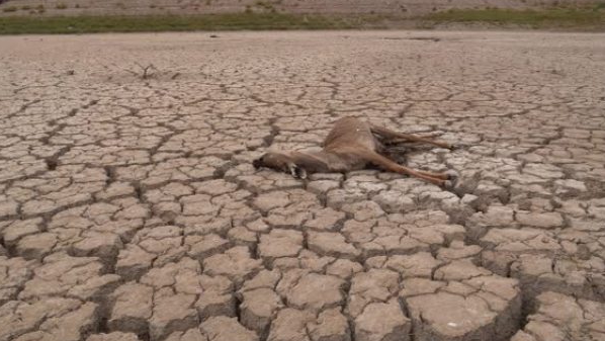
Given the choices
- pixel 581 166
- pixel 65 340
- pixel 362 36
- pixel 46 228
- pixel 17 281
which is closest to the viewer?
pixel 65 340

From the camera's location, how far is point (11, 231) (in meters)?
3.07

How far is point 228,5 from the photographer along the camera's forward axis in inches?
795

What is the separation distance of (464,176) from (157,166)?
2.16 metres

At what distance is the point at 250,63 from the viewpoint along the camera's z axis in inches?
378

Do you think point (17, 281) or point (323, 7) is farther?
point (323, 7)

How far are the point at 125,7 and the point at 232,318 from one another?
19429 mm

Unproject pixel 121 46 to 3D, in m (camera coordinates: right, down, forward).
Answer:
(-4.12, -2.84, 12.97)

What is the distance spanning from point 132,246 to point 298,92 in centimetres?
427

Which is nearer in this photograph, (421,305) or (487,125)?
(421,305)

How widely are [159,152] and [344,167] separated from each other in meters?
1.55

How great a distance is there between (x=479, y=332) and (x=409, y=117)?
11.6 feet

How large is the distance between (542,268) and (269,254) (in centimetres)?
126

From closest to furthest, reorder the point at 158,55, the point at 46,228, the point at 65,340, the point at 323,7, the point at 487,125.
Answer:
the point at 65,340, the point at 46,228, the point at 487,125, the point at 158,55, the point at 323,7

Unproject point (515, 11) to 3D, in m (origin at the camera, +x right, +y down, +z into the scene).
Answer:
(7.58, -5.65, 20.11)

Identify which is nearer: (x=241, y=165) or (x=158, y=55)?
(x=241, y=165)

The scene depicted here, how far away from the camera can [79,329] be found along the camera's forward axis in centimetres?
224

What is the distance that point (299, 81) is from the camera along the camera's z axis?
25.3 ft

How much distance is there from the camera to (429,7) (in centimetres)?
1994

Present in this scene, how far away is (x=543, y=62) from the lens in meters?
9.62

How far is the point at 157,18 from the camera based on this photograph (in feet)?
60.7

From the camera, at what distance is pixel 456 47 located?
12.2 metres

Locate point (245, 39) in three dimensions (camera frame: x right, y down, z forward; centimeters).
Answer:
(-141, -322, 1403)
